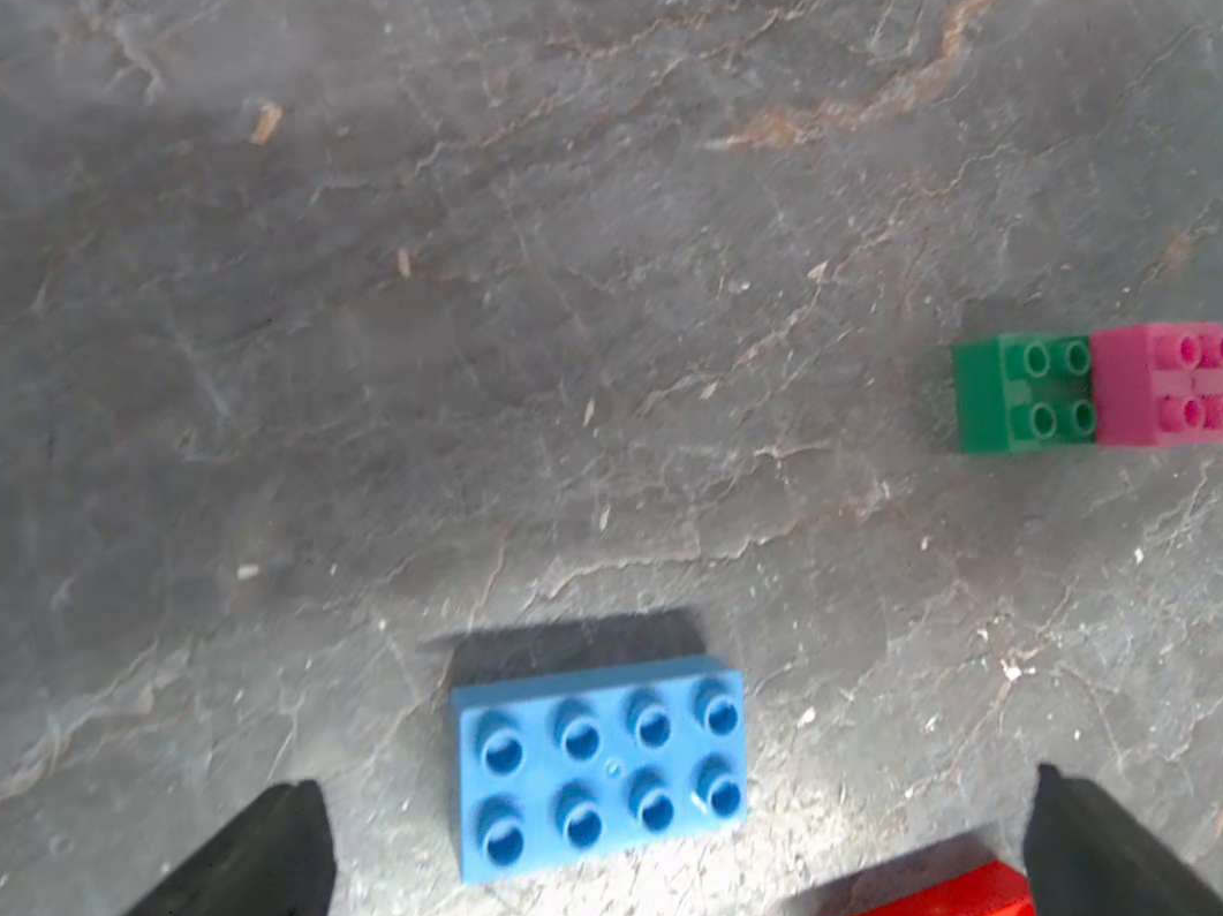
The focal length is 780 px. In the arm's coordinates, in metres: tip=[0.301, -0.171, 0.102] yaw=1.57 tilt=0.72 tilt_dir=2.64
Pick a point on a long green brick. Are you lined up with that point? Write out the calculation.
Long green brick: pixel (1019, 373)
Where the gripper would land if lowered straight down: (534, 712)
Error right in the picture ~ 0.134 m
Error up in the picture ~ 0.074 m
Picture right, in the arm's axes = (cos(yaw), sin(yaw)) = (cos(1.57), sin(1.57)) = (0.001, 1.000)
Picture up, in the arm's axes = (-sin(yaw), cos(yaw)) = (-1.000, 0.001)
Move = error right * picture right + error up * picture up = 0.134 * (0.001, 1.000) + 0.074 * (-1.000, 0.001) = (-0.074, 0.134) m
New position = tip + move = (0.301, -0.171) + (-0.074, 0.134) = (0.227, -0.037) m
Distance to move = sqrt((-0.074)**2 + 0.134**2) = 0.153 m
Lined up (within 0.02 m)? 0.153 >= 0.02, so no
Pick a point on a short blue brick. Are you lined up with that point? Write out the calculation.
Short blue brick: pixel (597, 757)
Where the gripper would land if lowered straight down: (534, 712)
Error right in the picture ~ 0.013 m
Error up in the picture ~ -0.008 m
Picture right, in the arm's axes = (cos(yaw), sin(yaw)) = (cos(1.57), sin(1.57)) = (0.001, 1.000)
Picture up, in the arm's axes = (-sin(yaw), cos(yaw)) = (-1.000, 0.001)
Move = error right * picture right + error up * picture up = 0.013 * (0.001, 1.000) + (-0.008) * (-1.000, 0.001) = (0.008, 0.013) m
New position = tip + move = (0.301, -0.171) + (0.008, 0.013) = (0.309, -0.158) m
Distance to move = sqrt(0.008**2 + 0.013**2) = 0.015 m
Lined up (within 0.02 m)? 0.015 < 0.02, so yes
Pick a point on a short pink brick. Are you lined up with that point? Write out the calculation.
Short pink brick: pixel (1165, 398)
Where the gripper would land if lowered straight down: (534, 712)
Error right in the picture ~ 0.169 m
Error up in the picture ~ 0.067 m
Picture right, in the arm's axes = (cos(yaw), sin(yaw)) = (cos(1.57), sin(1.57)) = (0.001, 1.000)
Picture up, in the arm's axes = (-sin(yaw), cos(yaw)) = (-1.000, 0.001)
Move = error right * picture right + error up * picture up = 0.169 * (0.001, 1.000) + 0.067 * (-1.000, 0.001) = (-0.067, 0.169) m
New position = tip + move = (0.301, -0.171) + (-0.067, 0.169) = (0.234, -0.002) m
Distance to move = sqrt((-0.067)**2 + 0.169**2) = 0.182 m
Lined up (within 0.02 m)? 0.182 >= 0.02, so no
